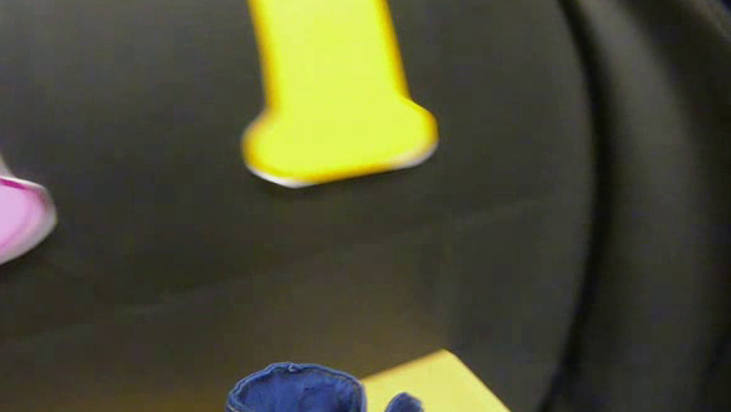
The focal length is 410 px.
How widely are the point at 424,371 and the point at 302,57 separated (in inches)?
18.97

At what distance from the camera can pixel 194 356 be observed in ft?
1.272

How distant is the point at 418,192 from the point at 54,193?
38.6 centimetres

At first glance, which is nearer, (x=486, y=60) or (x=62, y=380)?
(x=62, y=380)

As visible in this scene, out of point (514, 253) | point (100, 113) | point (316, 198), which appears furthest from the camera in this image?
point (514, 253)

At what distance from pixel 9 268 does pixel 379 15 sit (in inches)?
19.10

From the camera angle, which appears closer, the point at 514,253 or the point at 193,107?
the point at 193,107

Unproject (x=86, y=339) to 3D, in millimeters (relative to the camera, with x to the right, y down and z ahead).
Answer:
(-297, 151, 325)

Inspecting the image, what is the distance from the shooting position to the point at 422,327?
0.529 meters

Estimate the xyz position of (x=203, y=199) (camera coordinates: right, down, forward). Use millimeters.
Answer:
(-152, -11, 358)

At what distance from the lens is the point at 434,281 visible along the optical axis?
515mm

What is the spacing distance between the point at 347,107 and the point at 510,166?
0.861ft

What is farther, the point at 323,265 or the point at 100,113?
the point at 323,265

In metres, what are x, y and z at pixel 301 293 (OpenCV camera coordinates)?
(-0.071, 0.110, 0.431)

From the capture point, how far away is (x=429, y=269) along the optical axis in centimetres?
50.6

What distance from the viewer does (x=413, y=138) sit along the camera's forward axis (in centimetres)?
44.2

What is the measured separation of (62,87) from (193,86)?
0.402 ft

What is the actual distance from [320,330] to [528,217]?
0.365 meters

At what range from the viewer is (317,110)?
385 mm

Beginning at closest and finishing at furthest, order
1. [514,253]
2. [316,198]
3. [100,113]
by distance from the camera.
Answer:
1. [100,113]
2. [316,198]
3. [514,253]

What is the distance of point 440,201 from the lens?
491 mm

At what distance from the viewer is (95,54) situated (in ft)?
0.920

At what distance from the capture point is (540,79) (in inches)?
20.80
